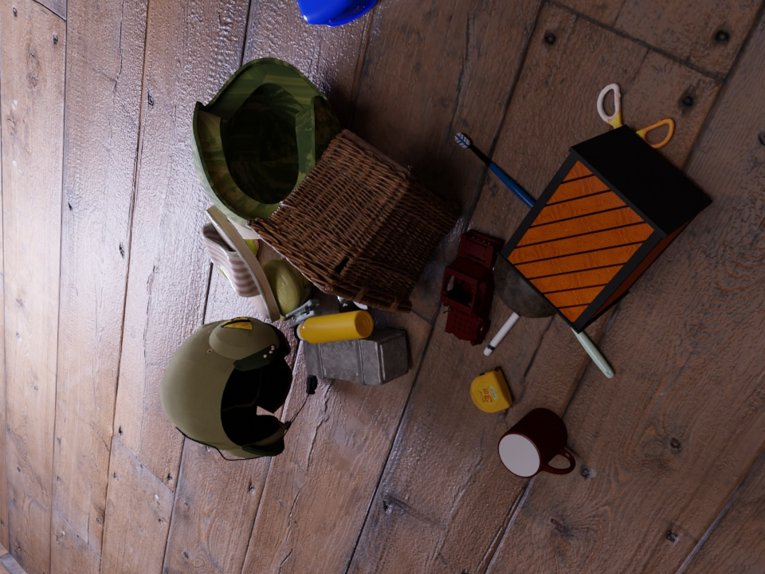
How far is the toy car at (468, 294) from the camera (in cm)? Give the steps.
Endpoints: (478, 230), (459, 339)
Physical span: about 16.2 cm
Span in pixels = sqrt((478 - 459)^2 + (339 - 230)^2) = 111 px
Focal length: about 730 px
Depth = focal length * physical span / span in pixels = 730 * 16.2 / 111 = 106.5 cm
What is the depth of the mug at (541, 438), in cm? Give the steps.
Endpoints: (499, 456), (574, 456)
Physical span: about 11.0 cm
Span in pixels = 574 - 499 = 75 px
Depth = focal length * physical span / span in pixels = 730 * 11.0 / 75 = 107.1 cm
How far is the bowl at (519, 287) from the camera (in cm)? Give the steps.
Endpoints: (497, 257), (553, 315)
Physical span: about 11.0 cm
Span in pixels = sqrt((553 - 497)^2 + (315 - 257)^2) = 81 px
Depth = focal length * physical span / span in pixels = 730 * 11.0 / 81 = 99.1 cm
